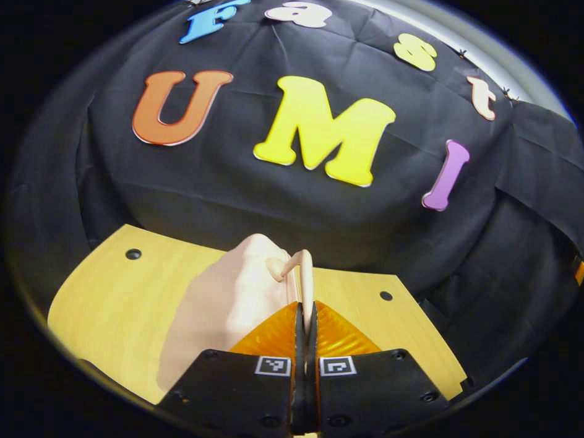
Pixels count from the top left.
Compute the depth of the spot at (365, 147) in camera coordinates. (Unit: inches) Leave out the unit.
18.3
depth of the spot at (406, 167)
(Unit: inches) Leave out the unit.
19.2
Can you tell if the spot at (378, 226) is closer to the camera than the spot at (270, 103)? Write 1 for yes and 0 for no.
0
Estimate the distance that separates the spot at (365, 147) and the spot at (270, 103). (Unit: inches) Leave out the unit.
11.2
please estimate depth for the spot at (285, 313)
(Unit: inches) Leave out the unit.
4.7
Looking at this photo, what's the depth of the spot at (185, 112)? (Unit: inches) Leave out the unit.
16.4
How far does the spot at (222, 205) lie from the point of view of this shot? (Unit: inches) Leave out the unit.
21.1
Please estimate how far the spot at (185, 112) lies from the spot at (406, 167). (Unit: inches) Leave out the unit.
26.2
